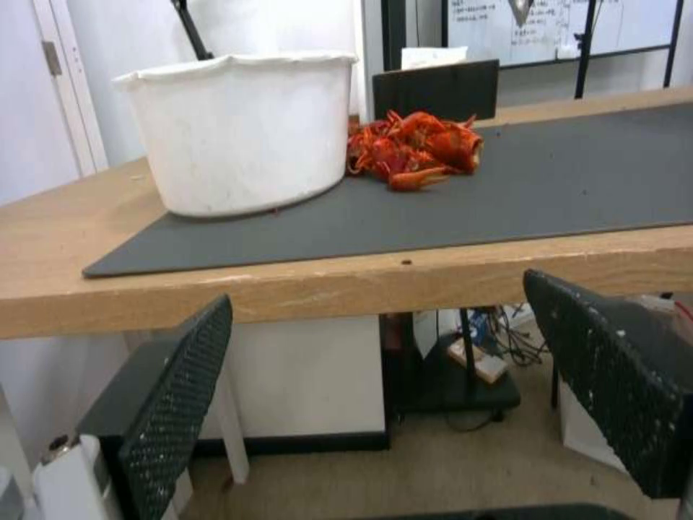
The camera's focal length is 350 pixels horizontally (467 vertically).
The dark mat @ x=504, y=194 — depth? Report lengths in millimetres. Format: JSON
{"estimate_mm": 272}

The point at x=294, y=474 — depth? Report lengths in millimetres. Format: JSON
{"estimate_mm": 1071}

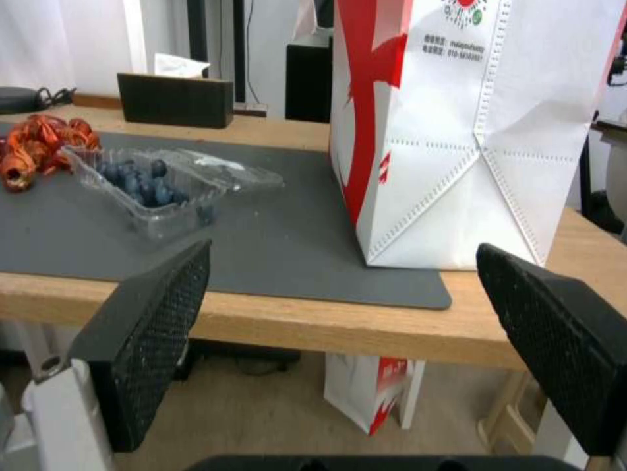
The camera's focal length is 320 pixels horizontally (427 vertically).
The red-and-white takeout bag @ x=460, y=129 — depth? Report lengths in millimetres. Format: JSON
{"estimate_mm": 292}

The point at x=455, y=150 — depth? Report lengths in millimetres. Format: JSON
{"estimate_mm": 297}

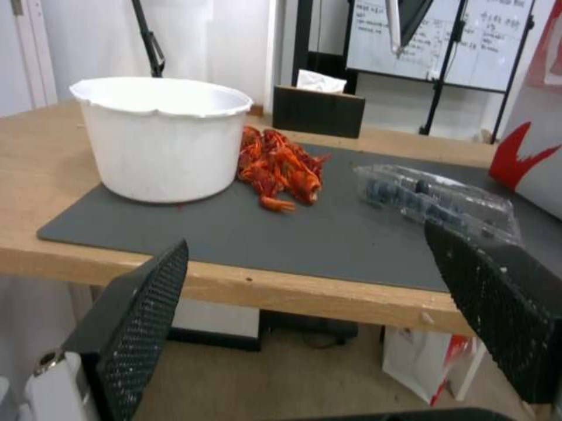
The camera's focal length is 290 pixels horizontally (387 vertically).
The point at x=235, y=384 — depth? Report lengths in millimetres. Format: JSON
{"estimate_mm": 1079}

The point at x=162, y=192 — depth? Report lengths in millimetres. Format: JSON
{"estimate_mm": 338}

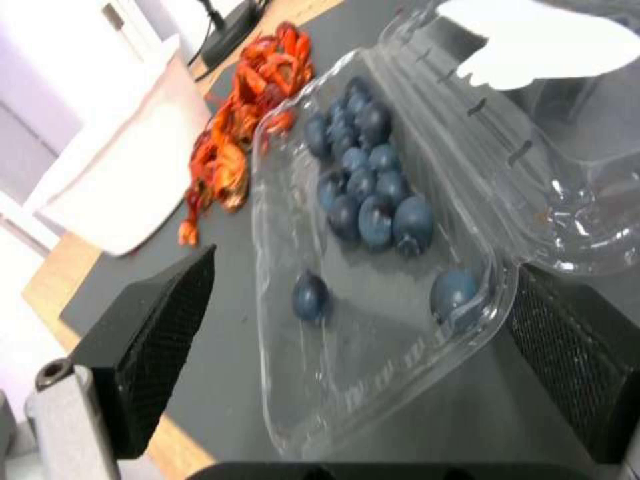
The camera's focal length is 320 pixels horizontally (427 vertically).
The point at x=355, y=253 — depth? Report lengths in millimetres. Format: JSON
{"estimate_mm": 189}

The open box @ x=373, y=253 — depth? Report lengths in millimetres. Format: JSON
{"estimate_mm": 181}

